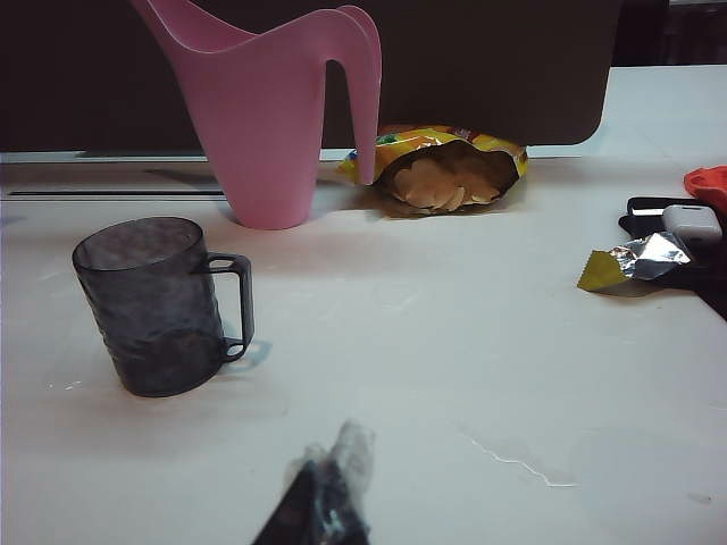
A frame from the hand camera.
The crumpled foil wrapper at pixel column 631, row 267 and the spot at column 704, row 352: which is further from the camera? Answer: The crumpled foil wrapper at pixel column 631, row 267
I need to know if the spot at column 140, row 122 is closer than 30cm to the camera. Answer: No
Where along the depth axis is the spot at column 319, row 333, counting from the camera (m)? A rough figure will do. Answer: Approximately 0.40m
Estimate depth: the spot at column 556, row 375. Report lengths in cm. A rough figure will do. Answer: Approximately 35cm
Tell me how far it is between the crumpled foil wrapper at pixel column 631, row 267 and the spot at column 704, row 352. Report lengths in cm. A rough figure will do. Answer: Approximately 9cm
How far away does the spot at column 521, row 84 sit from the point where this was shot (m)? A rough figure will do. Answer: Approximately 0.67m
